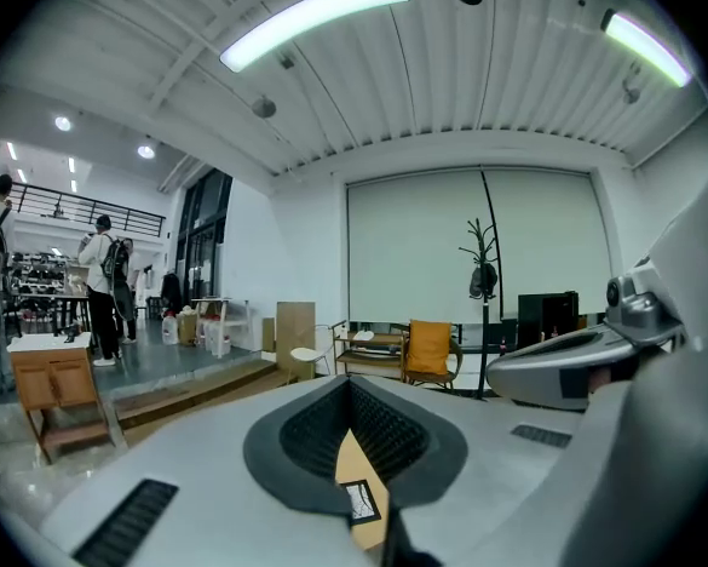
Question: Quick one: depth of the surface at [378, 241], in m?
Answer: 2.21m

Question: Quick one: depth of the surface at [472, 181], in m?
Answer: 1.87m

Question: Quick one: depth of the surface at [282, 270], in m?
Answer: 2.41m

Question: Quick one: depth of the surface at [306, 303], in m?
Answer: 2.23m

